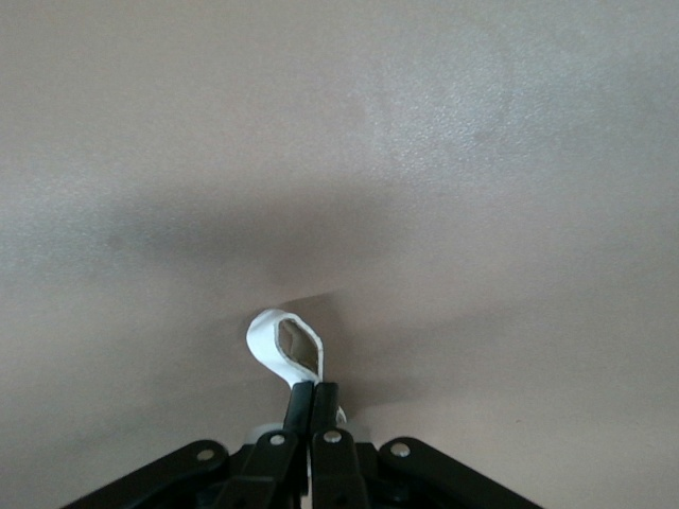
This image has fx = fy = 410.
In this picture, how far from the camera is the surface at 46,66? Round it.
14 cm.
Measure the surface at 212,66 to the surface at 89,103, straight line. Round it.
5 cm.
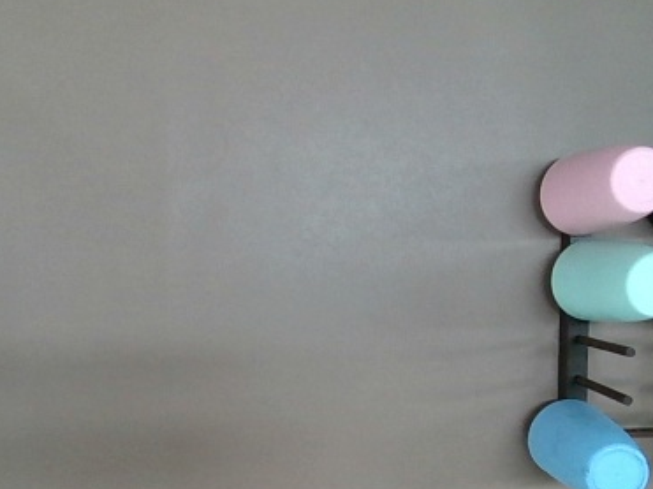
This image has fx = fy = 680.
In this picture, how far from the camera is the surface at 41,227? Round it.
64 cm.
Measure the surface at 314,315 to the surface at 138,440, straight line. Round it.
21 cm.
